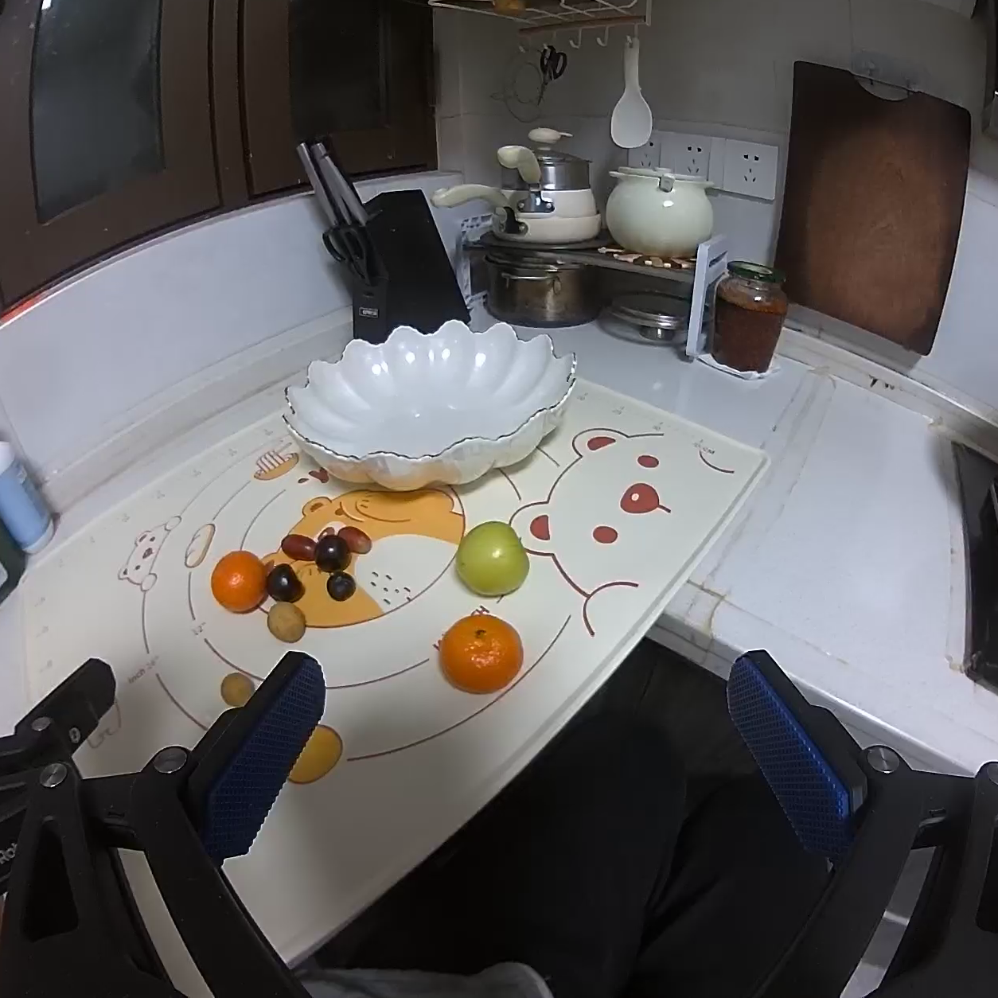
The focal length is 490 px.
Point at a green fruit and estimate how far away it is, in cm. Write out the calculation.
Location: (493, 565)
Edges: (473, 528), (508, 592)
Span in pixels = √((508 - 473)² + (592 - 528)²) = 73 px
Physical span ≈ 4.7 cm
Depth = focal length · physical span / span in pixels = 490 · 4.7 / 73 = 31.5 cm
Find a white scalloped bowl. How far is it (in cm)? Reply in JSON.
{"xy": [414, 410], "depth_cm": 52.0}
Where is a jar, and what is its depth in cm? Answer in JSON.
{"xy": [750, 295], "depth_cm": 54.8}
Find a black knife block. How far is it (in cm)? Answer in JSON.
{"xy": [414, 288], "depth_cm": 60.9}
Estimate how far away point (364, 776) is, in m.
0.23
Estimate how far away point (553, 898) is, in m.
0.26
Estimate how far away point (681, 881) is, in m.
0.29
